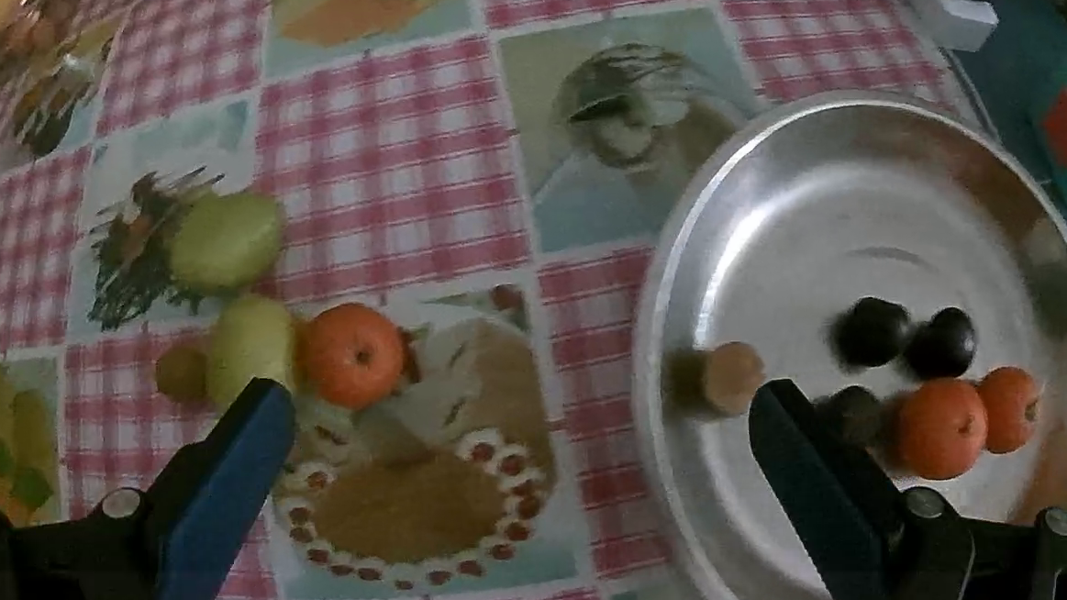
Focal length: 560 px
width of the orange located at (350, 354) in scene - 39 millimetres
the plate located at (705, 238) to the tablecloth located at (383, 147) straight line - 145 millimetres
